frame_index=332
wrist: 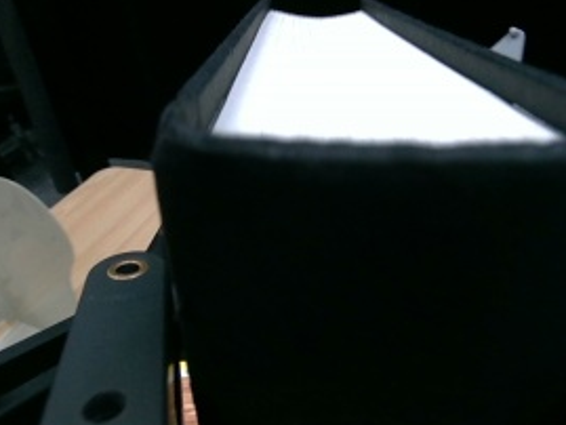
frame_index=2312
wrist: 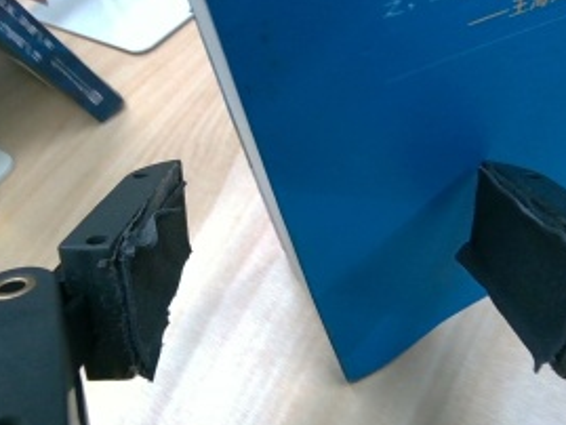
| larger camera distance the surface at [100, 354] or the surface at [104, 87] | The surface at [104, 87]. |
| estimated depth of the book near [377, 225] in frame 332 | 1.8 inches. |
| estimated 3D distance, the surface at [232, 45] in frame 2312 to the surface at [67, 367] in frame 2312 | 1.9 inches. |
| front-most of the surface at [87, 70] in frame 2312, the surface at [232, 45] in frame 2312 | The surface at [232, 45] in frame 2312. |
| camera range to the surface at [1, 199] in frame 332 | 12.1 inches. |
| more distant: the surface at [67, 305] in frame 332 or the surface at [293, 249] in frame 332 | The surface at [67, 305] in frame 332. |
